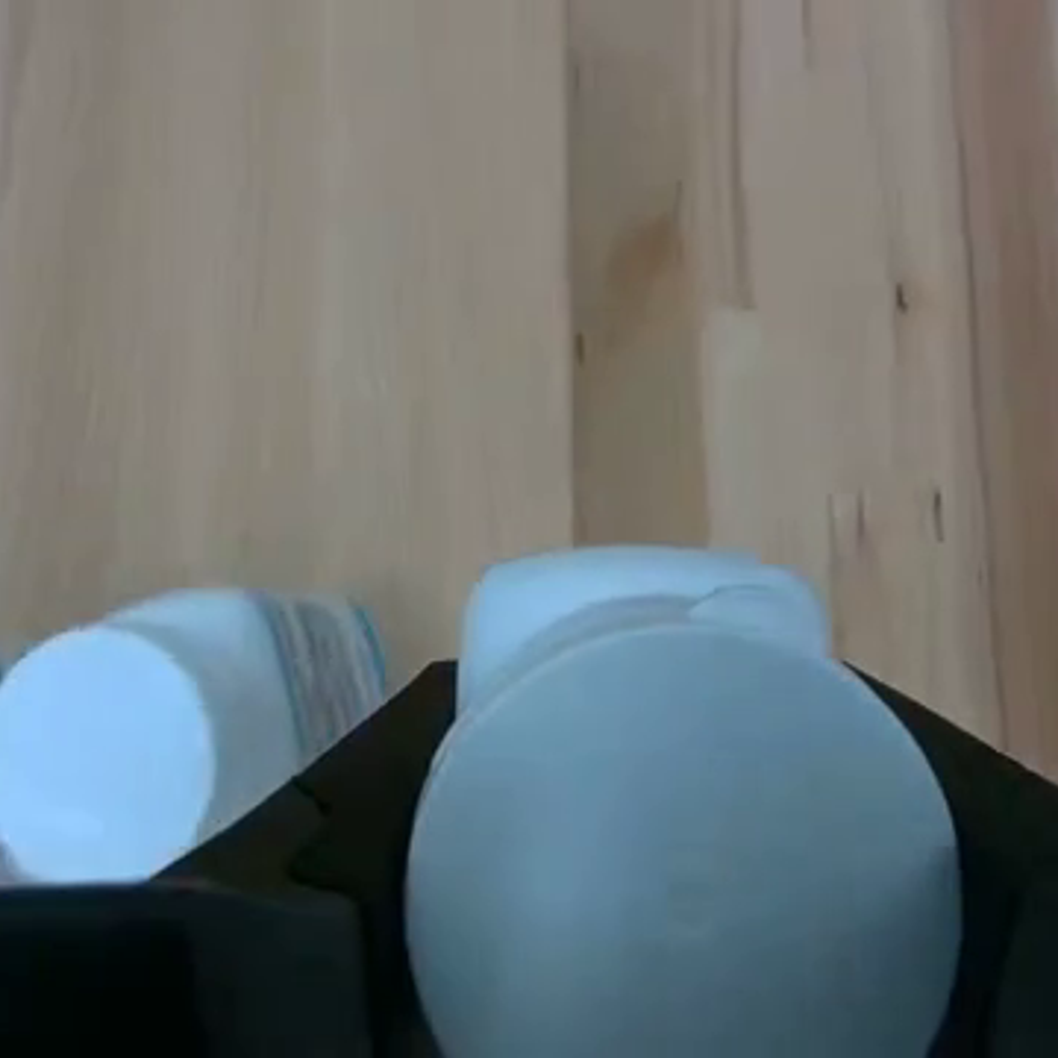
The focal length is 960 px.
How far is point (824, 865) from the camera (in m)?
0.070
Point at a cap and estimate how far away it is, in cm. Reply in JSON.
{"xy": [686, 841], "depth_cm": 6.9}
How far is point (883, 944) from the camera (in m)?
0.070
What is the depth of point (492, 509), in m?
0.216
